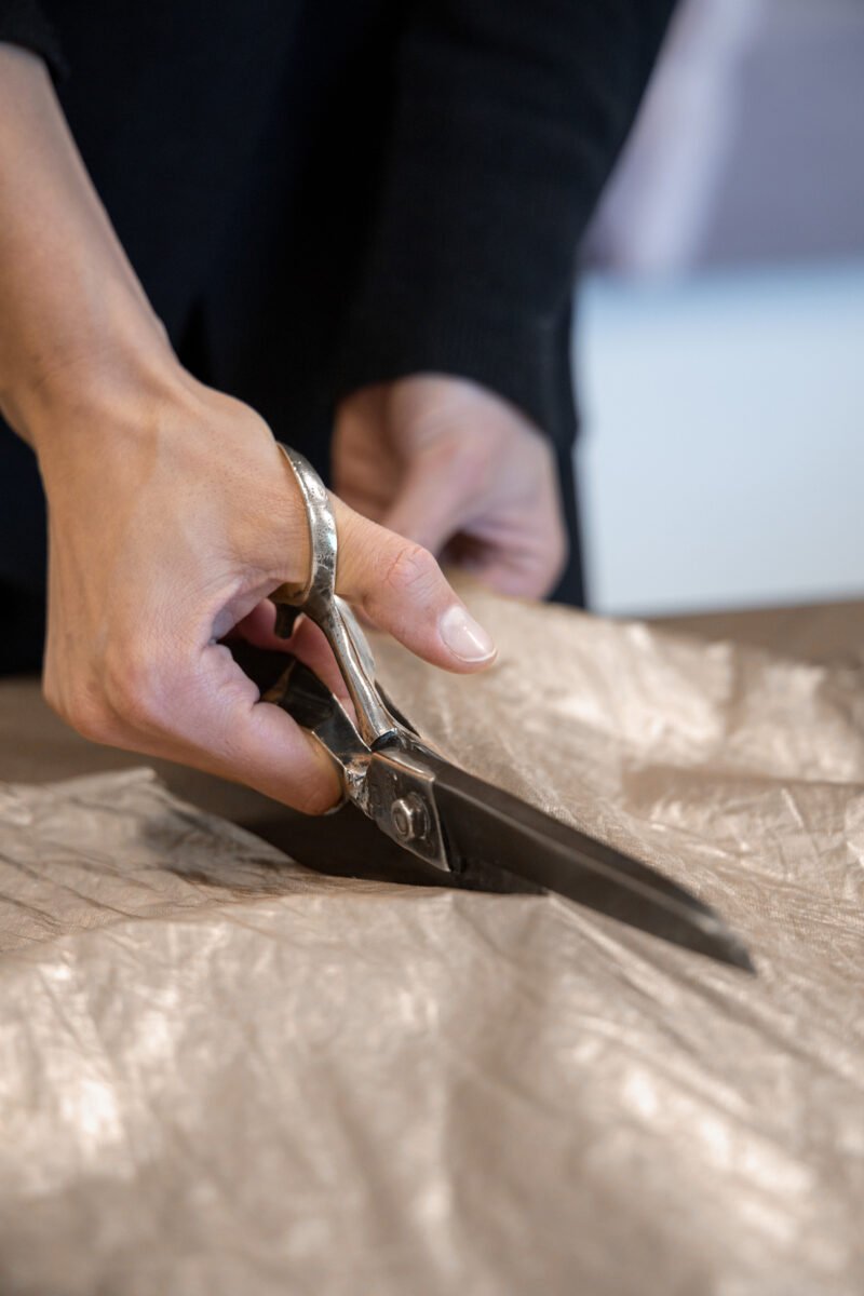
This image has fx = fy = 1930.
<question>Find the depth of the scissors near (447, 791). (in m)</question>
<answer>It's roughly 0.500 m from the lens.</answer>
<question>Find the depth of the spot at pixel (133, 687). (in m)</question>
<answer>It's roughly 0.536 m from the lens.</answer>
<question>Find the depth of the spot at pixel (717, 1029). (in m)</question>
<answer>It's roughly 0.450 m from the lens.</answer>
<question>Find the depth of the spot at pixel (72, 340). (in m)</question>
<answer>It's roughly 0.564 m from the lens.</answer>
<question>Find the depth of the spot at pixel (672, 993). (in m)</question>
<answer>It's roughly 0.457 m from the lens.</answer>
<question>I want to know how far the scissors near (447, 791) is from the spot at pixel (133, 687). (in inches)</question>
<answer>It's about 3.9 in.</answer>
